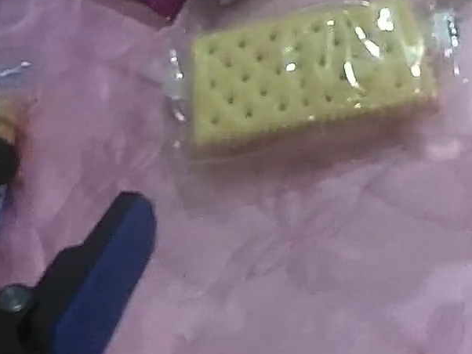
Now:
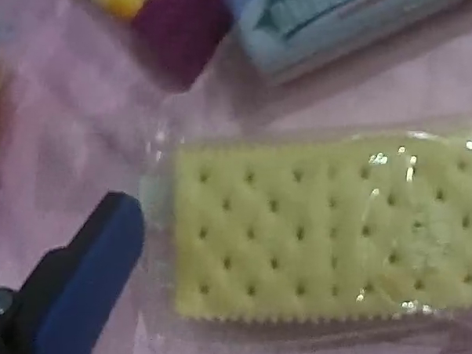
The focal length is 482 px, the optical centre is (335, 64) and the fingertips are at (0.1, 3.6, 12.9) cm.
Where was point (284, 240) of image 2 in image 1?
[268, 77]
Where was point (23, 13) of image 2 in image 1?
[48, 17]
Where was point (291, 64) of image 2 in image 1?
out of view
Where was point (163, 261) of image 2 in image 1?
[185, 115]
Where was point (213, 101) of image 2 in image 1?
[190, 27]
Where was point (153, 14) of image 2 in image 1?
out of view
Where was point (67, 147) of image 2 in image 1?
[93, 86]
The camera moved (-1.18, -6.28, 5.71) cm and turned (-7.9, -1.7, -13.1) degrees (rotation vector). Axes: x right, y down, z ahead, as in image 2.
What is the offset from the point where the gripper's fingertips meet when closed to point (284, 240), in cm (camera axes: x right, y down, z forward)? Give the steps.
In image 1: (268, 77)
Lens distortion: small
Without the rotation = (268, 77) rotated by (7.9, 1.7, 13.1) degrees = (288, -3)
Shift in y = -3 - 240 = -243 px
Pixels from centre = -3 - 64 = -67 px
Depth = (focal length * move down - pixels from centre * move ahead) / shift = (482 * (-6.28) - (-67) * 5.71) / (-243) = (-3026.96 - (-382.57)) / (-243) = -2644.39 / (-243) = 10.9 cm
Right of the camera ≈ -1.2 cm
Down from the camera ≈ 4.2 cm
From the fingertips = (right, down, depth) - fingertips = (-1.2, 4.2, 10.9) - (0.1, 3.6, 12.9) = (-1.3, 0.6, -2.0) cm
Would the fingertips close on that exact spot? yes
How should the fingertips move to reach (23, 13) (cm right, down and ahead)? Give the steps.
In image 1: (48, 17)
Lens distortion: too large to triangulate
Depth by eye ≈ 14.0 cm
Right of the camera ≈ -10.7 cm
Down from the camera ≈ -1.8 cm
From the fingertips = (right, down, depth) - fingertips = (-10.7, -1.8, 14.0) - (0.1, 3.6, 12.9) = (-10.8, -5.4, 1.1) cm
Would the fingertips close on that exact spot? no
